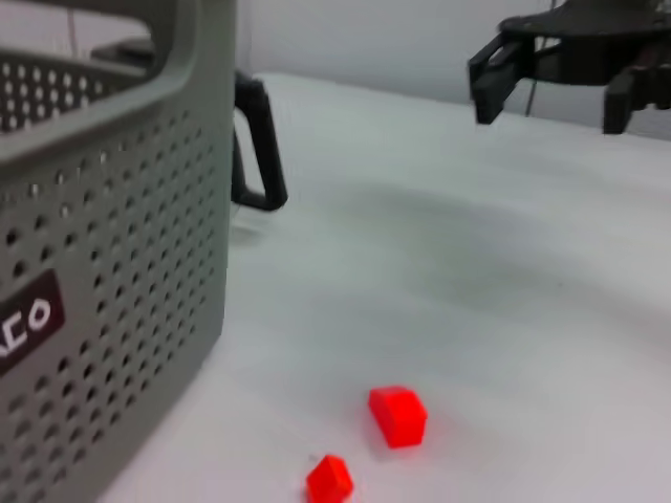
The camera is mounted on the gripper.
Relative to the camera, point (344, 155) sits at a depth of 63.2 cm.
Looking at point (332, 236) and point (156, 284), the one further back is point (332, 236).
Point (76, 253) has a depth from the camera of 19.7 cm.
Comparing how far point (122, 261) and point (210, 481) are from the camera, the farther is point (210, 481).
The distance separating point (122, 261) and point (210, 481) is roughly 10.7 cm.
Measured point to point, point (332, 236) and point (156, 284) are 23.9 cm apart.
Along the camera's viewing axis, point (525, 370) is 35.2 cm out.
